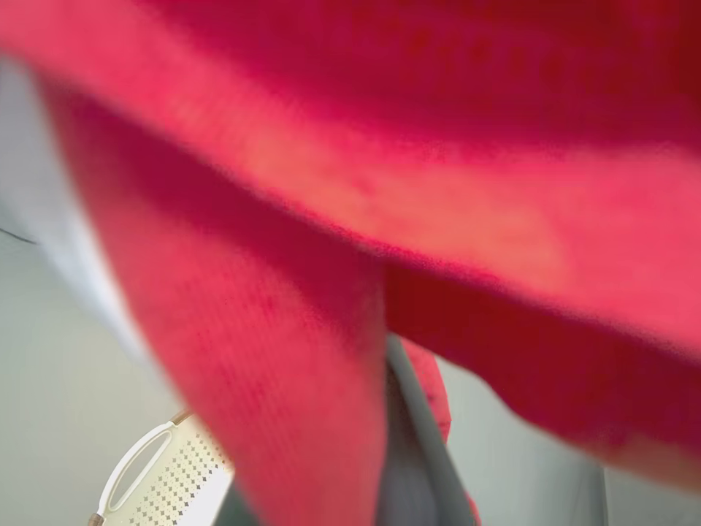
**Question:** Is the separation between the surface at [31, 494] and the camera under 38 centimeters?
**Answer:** no

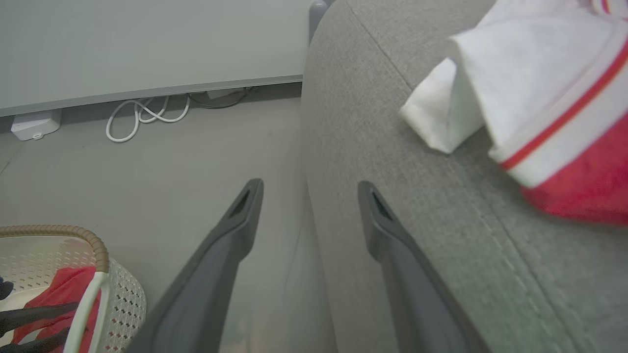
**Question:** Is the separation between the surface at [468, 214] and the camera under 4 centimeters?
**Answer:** no

